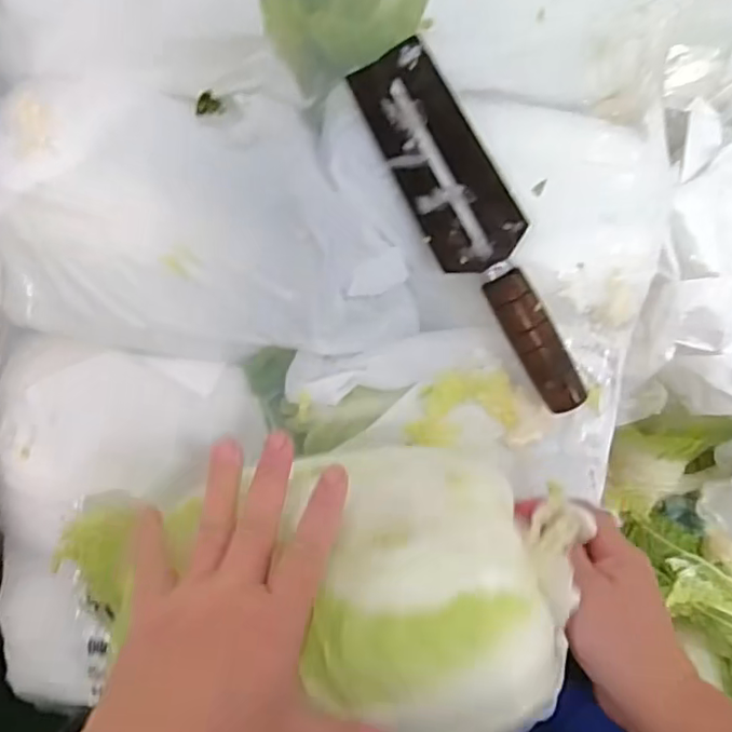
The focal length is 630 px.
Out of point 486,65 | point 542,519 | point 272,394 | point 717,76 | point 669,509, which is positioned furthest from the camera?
point 669,509

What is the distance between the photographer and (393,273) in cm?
41.8

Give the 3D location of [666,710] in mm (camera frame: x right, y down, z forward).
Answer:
(142, 163, 299)

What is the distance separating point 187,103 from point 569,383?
298 mm

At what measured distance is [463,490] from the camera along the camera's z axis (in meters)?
0.35

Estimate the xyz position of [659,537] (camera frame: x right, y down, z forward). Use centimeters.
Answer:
(30.1, 17.6, 65.2)

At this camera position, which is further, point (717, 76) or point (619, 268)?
point (717, 76)

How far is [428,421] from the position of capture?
0.43 m

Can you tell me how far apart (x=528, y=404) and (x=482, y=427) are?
1.37 inches

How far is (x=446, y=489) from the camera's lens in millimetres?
349

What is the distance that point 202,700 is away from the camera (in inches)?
10.04

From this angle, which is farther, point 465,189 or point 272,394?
point 272,394

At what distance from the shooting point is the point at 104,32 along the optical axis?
379mm

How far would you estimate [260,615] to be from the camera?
0.28 m

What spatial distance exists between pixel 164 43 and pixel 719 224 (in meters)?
0.43

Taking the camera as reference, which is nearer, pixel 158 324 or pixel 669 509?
pixel 158 324

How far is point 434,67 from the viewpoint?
1.291ft

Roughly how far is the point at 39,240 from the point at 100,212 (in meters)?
0.05

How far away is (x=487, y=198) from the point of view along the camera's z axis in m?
0.40

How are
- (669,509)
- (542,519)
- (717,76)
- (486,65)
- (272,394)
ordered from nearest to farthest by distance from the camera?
(542,519) → (486,65) → (272,394) → (717,76) → (669,509)

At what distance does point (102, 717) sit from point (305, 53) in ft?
1.21

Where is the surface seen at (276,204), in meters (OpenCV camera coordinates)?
(-0.058, -0.104, 0.410)

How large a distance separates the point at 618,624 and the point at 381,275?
24.4cm
